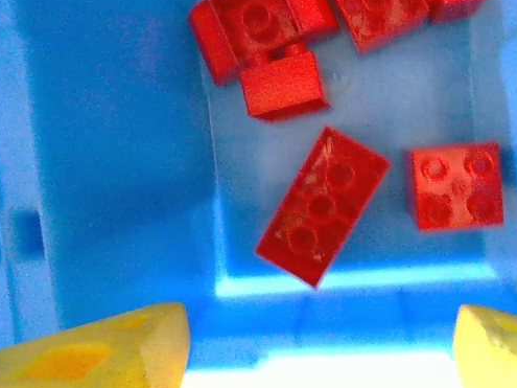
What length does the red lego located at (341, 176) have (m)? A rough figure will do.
0.06 meters.
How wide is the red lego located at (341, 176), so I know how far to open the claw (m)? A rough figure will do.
0.03 meters.
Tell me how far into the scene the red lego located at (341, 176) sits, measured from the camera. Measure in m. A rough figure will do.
0.17 meters.
